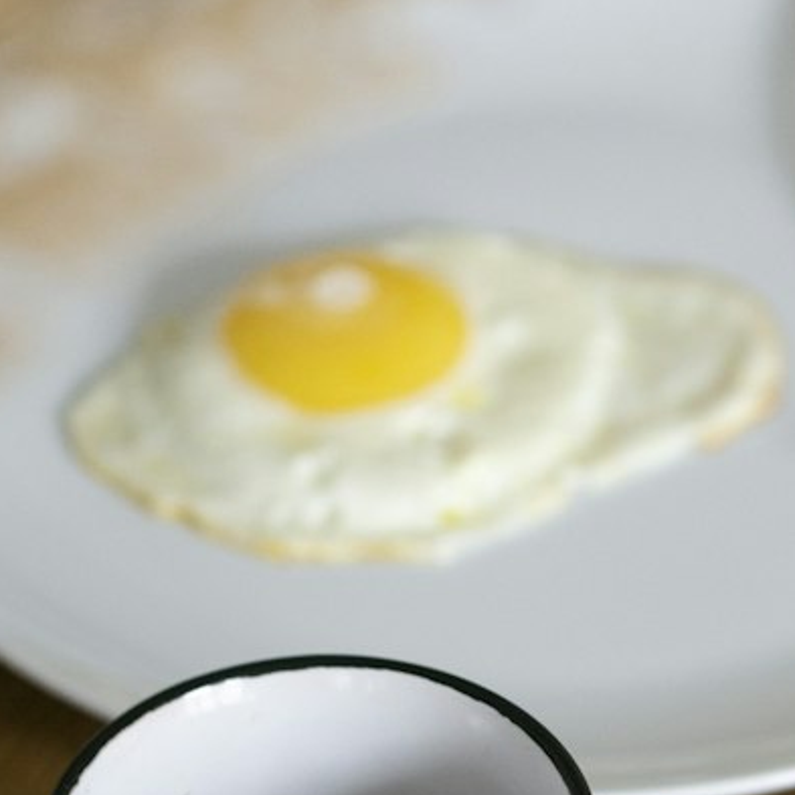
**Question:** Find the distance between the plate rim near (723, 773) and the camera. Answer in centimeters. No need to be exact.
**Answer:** Approx. 73 cm.

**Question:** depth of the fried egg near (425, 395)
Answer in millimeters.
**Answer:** Approx. 808 mm.

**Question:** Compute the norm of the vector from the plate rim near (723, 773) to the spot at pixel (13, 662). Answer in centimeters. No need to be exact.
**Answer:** Approx. 12 cm.

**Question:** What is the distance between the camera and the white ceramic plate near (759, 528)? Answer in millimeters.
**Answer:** Approx. 795 mm.

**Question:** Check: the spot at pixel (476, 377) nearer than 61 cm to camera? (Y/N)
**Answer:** N.

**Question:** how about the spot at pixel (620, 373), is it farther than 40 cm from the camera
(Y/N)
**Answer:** Y.

